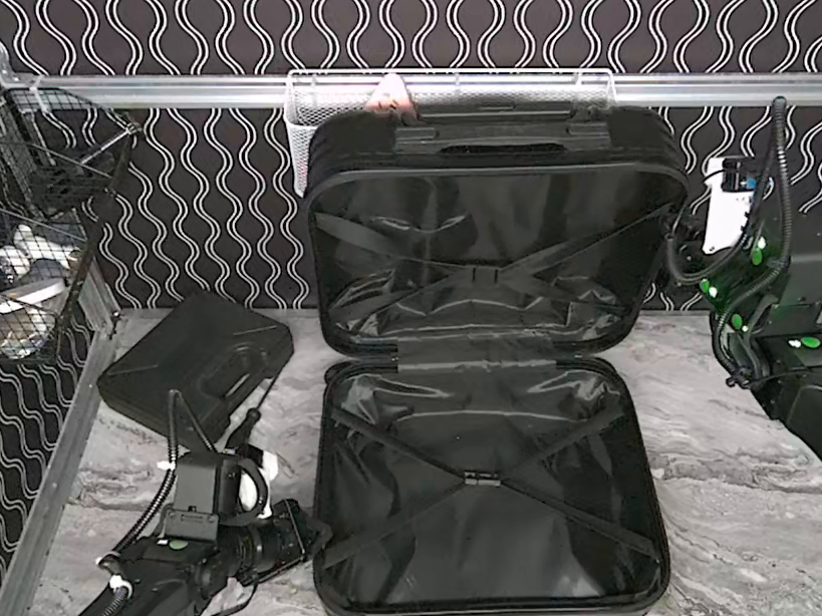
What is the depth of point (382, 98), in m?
0.90
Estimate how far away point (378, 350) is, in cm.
105.5
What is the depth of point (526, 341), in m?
1.06
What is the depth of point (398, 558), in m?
0.94
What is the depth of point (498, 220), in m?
0.93
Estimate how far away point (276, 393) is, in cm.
112.6
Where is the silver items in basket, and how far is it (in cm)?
(15, 320), 84.1 cm
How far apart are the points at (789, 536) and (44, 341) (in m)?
0.94
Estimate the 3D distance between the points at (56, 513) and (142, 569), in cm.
49.7
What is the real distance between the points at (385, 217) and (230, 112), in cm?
27.6
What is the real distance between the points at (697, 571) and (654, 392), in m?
0.29
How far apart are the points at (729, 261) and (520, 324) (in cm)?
36.8
